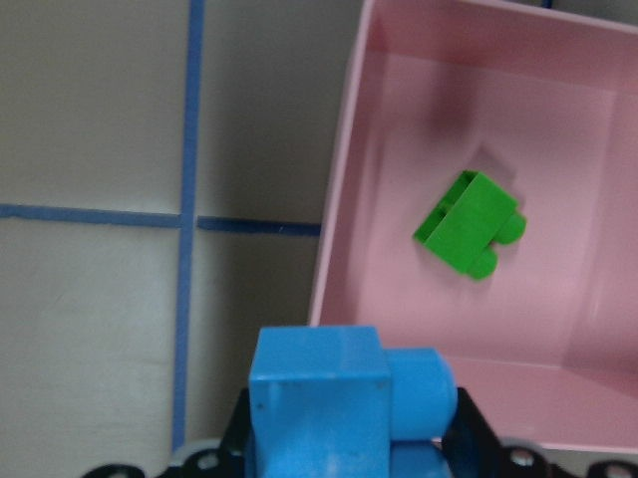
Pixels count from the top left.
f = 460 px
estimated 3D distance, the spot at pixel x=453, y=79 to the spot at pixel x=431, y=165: 6 centimeters
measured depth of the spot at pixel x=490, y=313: 37 centimeters
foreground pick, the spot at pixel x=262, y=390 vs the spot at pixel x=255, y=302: the spot at pixel x=262, y=390
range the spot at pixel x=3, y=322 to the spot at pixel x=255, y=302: 19 centimeters
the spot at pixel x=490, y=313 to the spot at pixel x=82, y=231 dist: 32 centimeters
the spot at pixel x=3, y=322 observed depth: 34 centimeters
